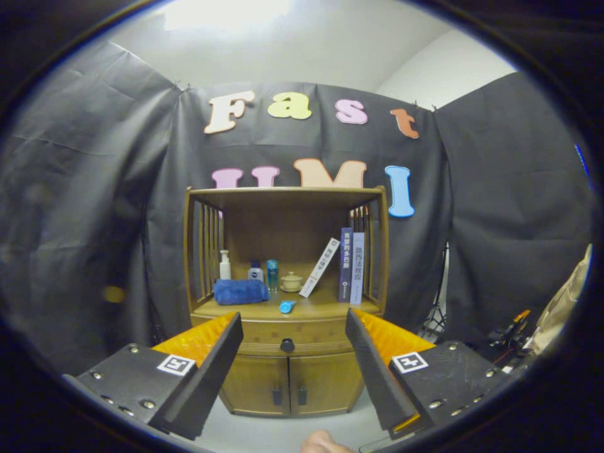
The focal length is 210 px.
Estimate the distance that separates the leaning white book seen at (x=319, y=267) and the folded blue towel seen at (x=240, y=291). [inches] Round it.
11 in
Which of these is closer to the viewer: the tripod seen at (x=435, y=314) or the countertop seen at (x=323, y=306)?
the countertop
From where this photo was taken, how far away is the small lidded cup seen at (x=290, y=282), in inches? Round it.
29 in
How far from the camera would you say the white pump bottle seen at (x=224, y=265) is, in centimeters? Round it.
74 cm
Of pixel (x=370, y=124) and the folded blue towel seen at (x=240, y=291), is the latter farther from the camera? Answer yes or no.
no
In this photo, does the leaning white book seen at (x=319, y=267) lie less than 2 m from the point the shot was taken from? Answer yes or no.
yes
